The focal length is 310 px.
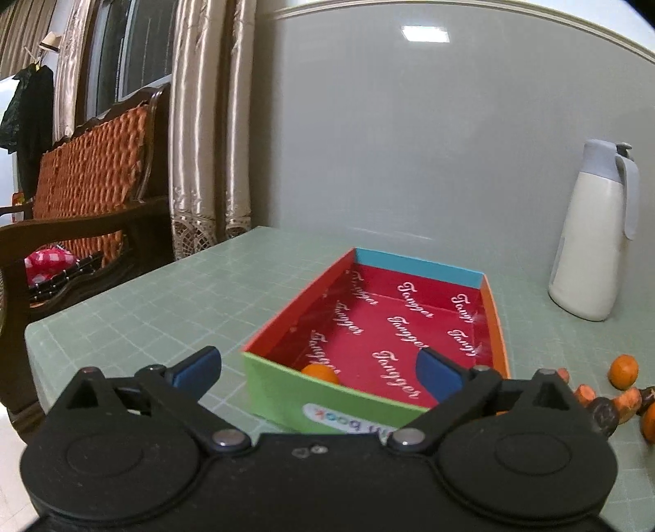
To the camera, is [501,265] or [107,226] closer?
[501,265]

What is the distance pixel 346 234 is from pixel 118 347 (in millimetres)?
493

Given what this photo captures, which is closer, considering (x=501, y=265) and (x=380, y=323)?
(x=380, y=323)

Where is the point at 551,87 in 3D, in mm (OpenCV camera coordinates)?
(415, -343, 348)

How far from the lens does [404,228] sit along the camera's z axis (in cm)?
57.7

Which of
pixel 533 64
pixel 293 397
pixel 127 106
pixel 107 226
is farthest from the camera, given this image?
pixel 127 106

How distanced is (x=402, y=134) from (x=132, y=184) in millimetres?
656

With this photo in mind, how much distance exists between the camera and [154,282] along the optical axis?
386 millimetres

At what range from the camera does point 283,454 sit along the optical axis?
0.06 meters

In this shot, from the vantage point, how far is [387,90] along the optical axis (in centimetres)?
49.9

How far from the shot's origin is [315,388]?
15.9cm

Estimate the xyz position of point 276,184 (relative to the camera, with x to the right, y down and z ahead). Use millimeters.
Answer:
(-105, -215, 683)

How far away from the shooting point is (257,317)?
323 millimetres

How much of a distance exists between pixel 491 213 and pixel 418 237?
15.3 cm

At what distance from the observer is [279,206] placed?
27.42 inches

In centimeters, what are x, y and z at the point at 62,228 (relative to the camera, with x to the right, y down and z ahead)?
(-51.4, -9.8, 43.7)

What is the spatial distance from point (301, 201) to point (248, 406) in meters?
0.53

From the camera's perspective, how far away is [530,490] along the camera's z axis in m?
0.04

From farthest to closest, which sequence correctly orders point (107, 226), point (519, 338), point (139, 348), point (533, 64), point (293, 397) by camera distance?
1. point (107, 226)
2. point (533, 64)
3. point (519, 338)
4. point (139, 348)
5. point (293, 397)

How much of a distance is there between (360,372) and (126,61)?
5.203 feet

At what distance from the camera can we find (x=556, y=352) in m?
0.27

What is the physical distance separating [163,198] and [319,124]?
41.6 cm

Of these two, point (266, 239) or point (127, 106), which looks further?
point (127, 106)
